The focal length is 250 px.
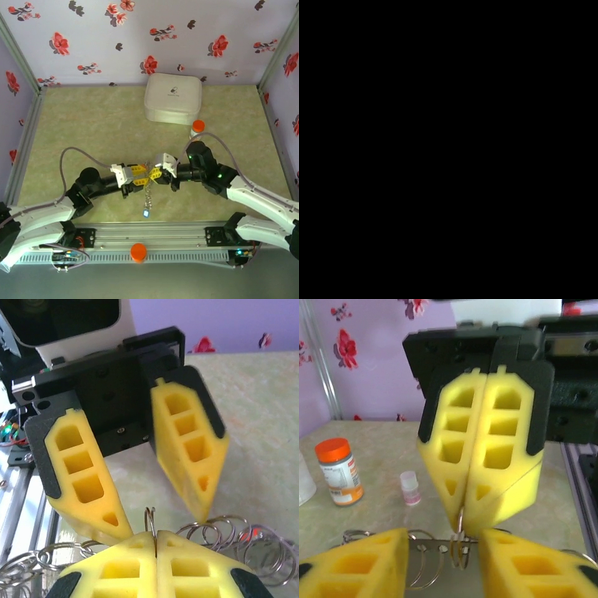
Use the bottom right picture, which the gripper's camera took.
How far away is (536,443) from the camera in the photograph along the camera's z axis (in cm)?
9.0

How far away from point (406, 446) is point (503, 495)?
524 millimetres

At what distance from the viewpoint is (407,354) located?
0.436 ft

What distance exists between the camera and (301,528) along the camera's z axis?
37.5 centimetres

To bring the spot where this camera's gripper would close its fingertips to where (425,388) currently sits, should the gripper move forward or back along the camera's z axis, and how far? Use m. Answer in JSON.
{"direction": "forward", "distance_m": 0.053}

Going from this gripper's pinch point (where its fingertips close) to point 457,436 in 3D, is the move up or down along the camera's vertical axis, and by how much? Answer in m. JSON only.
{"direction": "up", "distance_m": 0.035}

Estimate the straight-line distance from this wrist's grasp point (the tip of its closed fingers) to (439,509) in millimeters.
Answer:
304

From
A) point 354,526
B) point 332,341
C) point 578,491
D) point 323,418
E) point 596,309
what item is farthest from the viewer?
point 323,418

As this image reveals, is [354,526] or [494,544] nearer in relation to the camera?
[494,544]

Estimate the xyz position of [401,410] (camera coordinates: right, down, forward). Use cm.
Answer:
(-15.6, -12.7, 80.7)

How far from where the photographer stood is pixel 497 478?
0.090 meters

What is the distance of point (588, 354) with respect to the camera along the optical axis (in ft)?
0.391

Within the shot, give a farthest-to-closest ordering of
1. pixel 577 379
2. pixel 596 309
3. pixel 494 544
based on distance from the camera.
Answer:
pixel 596 309, pixel 577 379, pixel 494 544

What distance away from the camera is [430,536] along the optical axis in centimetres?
33.5

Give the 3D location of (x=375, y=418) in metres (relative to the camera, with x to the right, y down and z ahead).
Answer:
(-0.257, -0.106, 0.850)

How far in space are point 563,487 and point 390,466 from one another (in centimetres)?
33.7

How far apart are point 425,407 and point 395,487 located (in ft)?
1.193

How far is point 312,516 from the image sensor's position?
15.68 inches

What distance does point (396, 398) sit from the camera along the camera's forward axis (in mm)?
790

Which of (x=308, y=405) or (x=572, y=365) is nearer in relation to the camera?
(x=572, y=365)

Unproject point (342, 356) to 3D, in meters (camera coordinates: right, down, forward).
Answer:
(-0.341, -0.295, 0.769)

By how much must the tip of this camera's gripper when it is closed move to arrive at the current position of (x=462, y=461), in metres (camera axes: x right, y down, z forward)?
(0.008, -0.025, 0.001)

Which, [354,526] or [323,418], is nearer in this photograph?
[354,526]

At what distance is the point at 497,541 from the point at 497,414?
4.8 cm

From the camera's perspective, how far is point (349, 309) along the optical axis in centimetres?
69.3

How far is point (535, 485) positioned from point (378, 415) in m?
0.801
